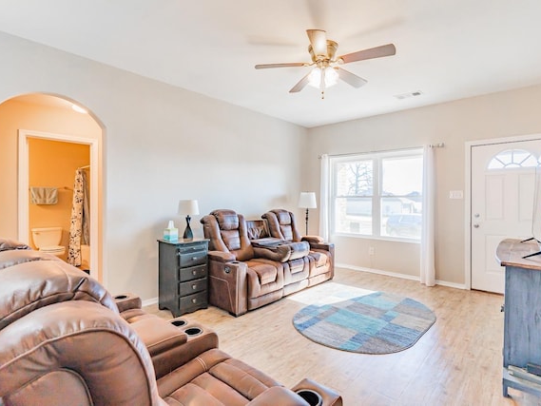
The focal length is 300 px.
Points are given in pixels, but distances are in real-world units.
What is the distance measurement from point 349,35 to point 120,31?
6.80 ft

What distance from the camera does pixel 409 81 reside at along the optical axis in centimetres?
370

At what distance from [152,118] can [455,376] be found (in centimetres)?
407

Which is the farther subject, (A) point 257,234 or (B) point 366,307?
(A) point 257,234

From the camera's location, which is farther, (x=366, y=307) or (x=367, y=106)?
(x=367, y=106)

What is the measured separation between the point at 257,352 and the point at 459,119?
425cm

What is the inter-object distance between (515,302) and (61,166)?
6.72 m

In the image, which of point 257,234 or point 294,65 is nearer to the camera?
point 294,65

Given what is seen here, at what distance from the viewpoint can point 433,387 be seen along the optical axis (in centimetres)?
211

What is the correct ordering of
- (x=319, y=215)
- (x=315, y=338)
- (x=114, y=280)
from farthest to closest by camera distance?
1. (x=319, y=215)
2. (x=114, y=280)
3. (x=315, y=338)

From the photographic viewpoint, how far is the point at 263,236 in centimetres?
473

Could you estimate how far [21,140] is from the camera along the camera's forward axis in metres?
3.89

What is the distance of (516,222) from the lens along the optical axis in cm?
391

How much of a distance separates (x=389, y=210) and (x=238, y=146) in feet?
9.33

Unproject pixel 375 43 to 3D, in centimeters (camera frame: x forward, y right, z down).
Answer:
(283, 101, -153)

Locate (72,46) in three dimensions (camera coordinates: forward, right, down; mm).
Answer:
(3004, -1949, -1550)

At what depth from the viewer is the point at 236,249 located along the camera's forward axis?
13.5 ft

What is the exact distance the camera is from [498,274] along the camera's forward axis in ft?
13.3

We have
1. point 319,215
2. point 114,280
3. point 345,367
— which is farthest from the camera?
point 319,215

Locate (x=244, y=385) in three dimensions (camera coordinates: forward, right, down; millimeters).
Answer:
(1386, -117, 846)

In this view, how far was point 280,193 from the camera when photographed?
225 inches

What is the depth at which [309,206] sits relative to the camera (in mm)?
5427

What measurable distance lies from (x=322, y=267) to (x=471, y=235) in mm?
2208
